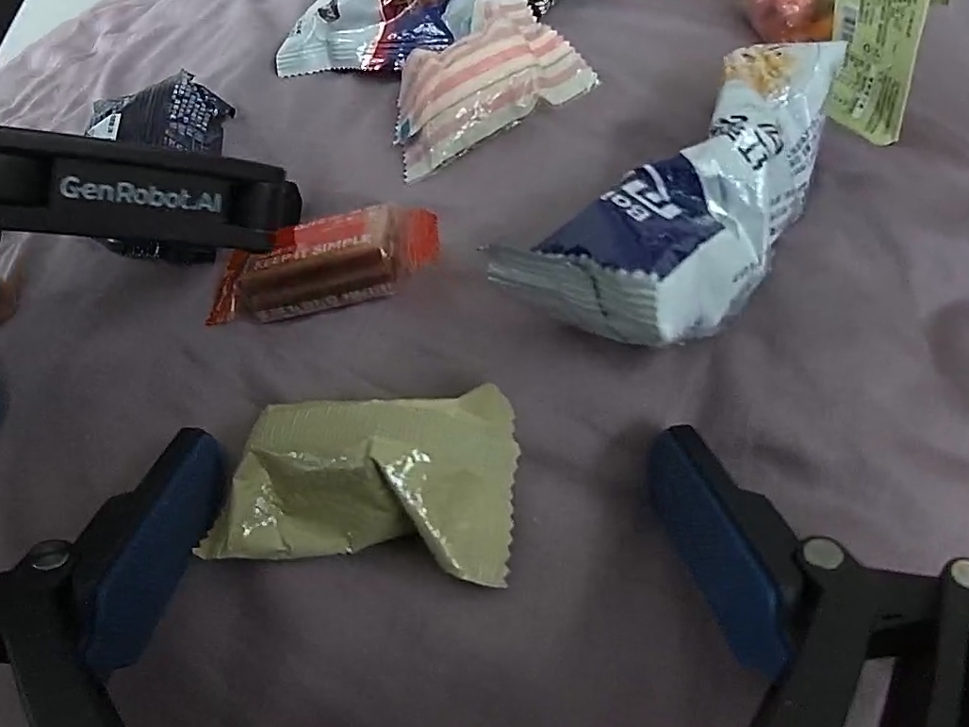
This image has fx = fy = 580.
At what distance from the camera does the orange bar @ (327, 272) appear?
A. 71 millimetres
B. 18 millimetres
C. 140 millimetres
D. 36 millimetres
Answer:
C. 140 millimetres
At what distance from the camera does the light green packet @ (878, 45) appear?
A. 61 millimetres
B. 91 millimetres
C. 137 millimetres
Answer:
C. 137 millimetres
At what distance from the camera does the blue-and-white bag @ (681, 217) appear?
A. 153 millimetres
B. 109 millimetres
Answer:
B. 109 millimetres
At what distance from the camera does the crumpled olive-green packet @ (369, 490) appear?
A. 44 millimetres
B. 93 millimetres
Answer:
B. 93 millimetres
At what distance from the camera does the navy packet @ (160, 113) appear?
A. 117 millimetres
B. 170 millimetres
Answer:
B. 170 millimetres
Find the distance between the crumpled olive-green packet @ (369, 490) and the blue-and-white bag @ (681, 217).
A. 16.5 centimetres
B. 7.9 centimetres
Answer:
B. 7.9 centimetres
